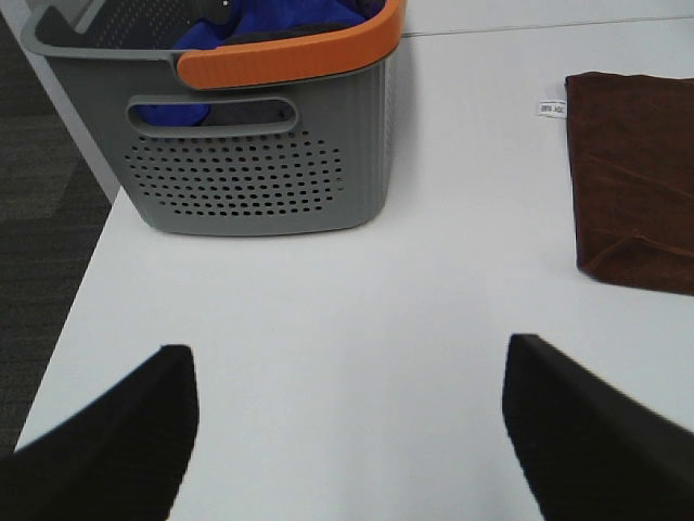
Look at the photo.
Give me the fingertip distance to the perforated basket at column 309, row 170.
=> Approx. 0.309 m
